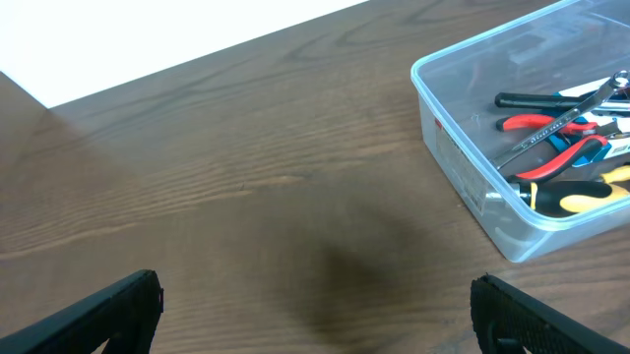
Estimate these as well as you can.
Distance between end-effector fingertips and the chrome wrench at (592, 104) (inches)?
13.3in
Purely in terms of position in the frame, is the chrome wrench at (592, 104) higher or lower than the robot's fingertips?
higher
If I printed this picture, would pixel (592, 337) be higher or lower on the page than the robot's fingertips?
lower
